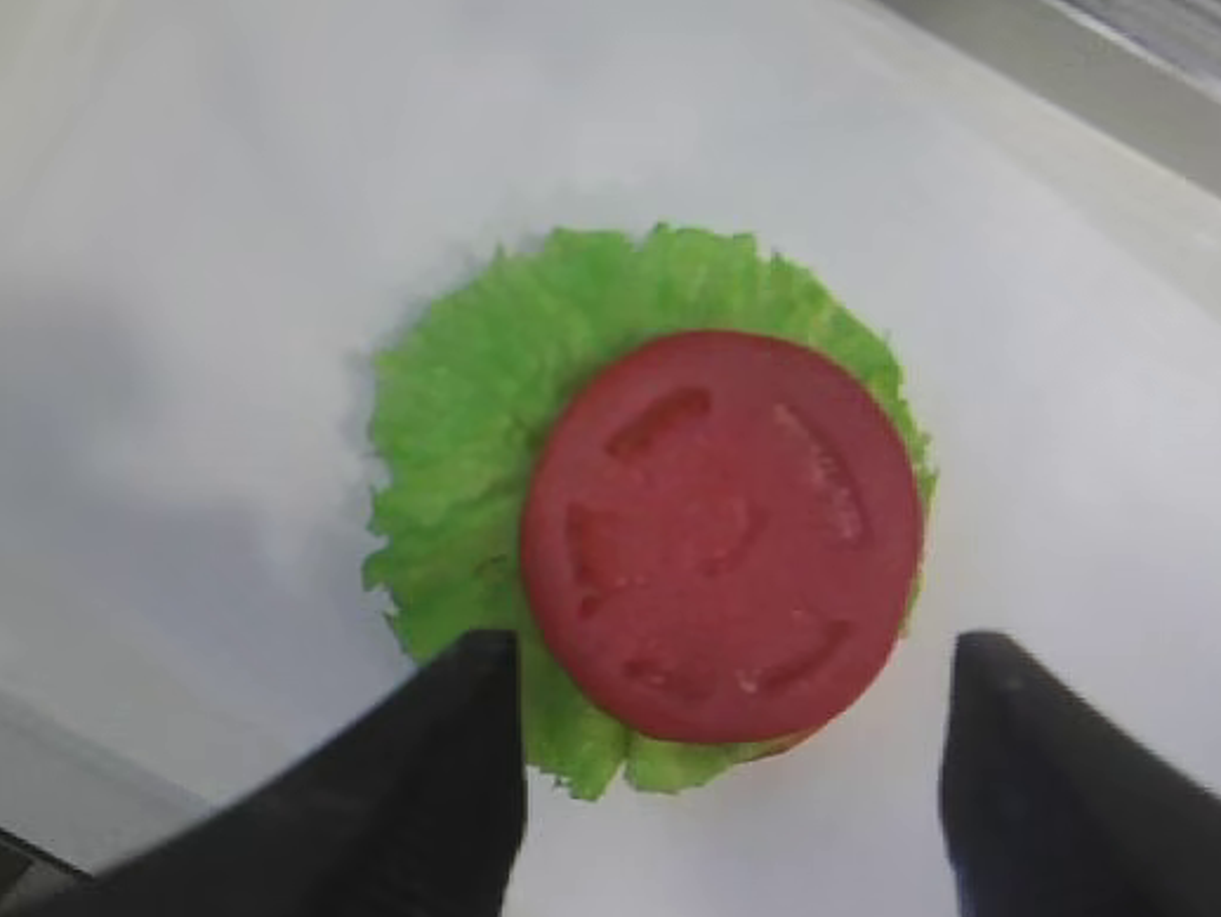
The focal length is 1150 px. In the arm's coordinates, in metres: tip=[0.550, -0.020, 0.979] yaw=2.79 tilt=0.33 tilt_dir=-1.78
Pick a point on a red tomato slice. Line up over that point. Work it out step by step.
Red tomato slice: pixel (724, 505)
Spot straight below the gripper: (757, 579)
Error right in the picture ≈ -0.007 m
Error up in the picture ≈ 0.014 m
Picture right, in the arm's axes = (cos(yaw), sin(yaw)) = (cos(2.79), sin(2.79)) = (-0.939, 0.344)
Picture up, in the arm's axes = (-sin(yaw), cos(yaw)) = (-0.344, -0.939)
Move = error right * picture right + error up * picture up = -0.007 * (-0.939, 0.344) + 0.014 * (-0.344, -0.939) = (0.002, -0.016) m
Goal = tip + move = (0.550, -0.020) + (0.002, -0.016) = (0.552, -0.036) m
Distance to move = sqrt(0.002^2 + (-0.016)^2) = 0.016 m
Lined up before the move (within 0.02 m)? 0.016 < 0.02, so yes
